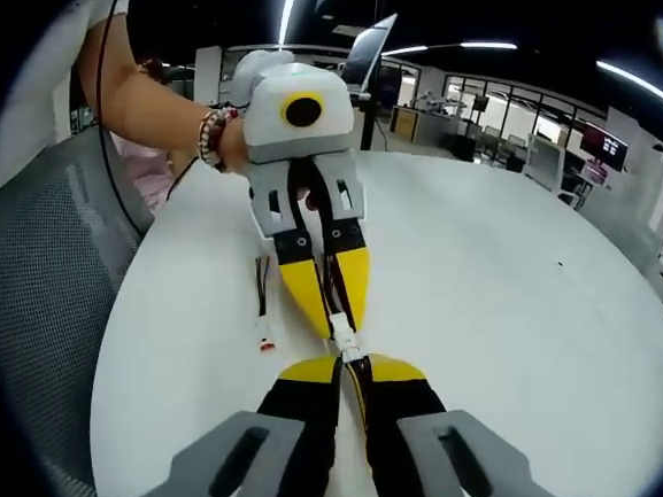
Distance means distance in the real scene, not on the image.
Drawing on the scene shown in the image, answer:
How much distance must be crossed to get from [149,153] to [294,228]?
942 mm

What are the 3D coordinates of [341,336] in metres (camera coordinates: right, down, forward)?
(0.006, 0.051, 0.133)

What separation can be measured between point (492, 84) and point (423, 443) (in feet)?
21.34

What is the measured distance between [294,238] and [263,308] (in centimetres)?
7.3

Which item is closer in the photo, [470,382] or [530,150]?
[470,382]

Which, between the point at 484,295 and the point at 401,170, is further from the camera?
the point at 401,170

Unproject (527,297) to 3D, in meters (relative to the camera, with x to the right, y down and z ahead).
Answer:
(0.224, 0.057, 0.208)

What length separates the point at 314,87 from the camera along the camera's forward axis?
0.12 metres

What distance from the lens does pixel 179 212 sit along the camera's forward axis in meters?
0.30

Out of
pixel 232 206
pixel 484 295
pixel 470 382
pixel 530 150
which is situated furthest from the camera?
pixel 530 150

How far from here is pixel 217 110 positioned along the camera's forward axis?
20.0 cm

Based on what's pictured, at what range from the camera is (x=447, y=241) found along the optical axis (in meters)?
0.28

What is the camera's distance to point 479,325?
0.18m

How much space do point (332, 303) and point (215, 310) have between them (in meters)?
0.10

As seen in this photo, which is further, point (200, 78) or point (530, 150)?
point (200, 78)

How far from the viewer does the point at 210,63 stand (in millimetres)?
3817

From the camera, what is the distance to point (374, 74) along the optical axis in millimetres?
524

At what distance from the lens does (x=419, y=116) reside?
389.5 centimetres

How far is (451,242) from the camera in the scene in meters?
0.28

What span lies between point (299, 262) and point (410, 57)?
6727 millimetres

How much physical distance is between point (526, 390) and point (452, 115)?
5494 mm

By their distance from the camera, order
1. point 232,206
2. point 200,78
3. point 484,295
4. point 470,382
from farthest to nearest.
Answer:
point 200,78, point 232,206, point 484,295, point 470,382

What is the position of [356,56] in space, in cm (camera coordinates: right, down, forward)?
(6.7, -59.5, 57.7)
